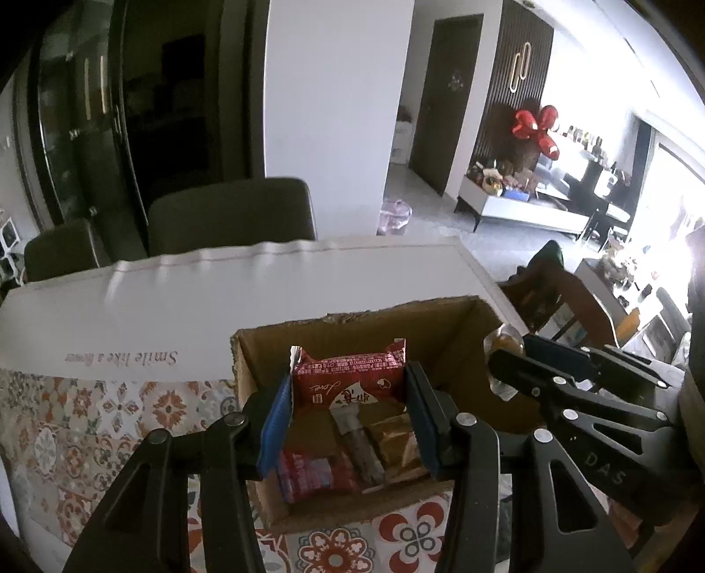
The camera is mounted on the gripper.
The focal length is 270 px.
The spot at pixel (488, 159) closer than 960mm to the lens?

No.

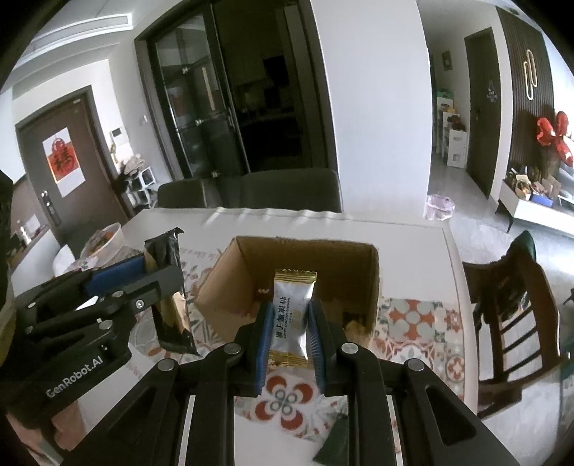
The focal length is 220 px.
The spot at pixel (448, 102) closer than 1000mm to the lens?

No.

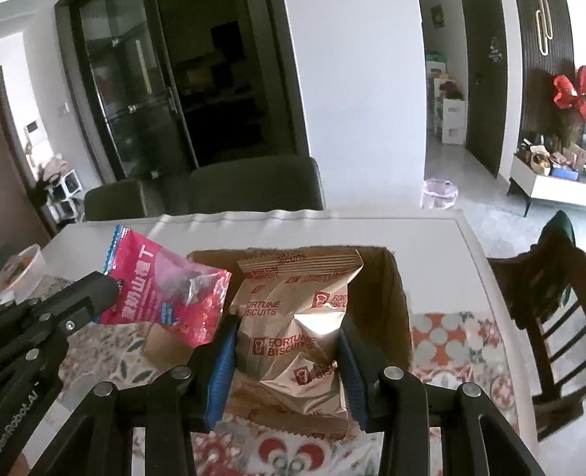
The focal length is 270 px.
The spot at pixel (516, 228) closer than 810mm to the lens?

No.

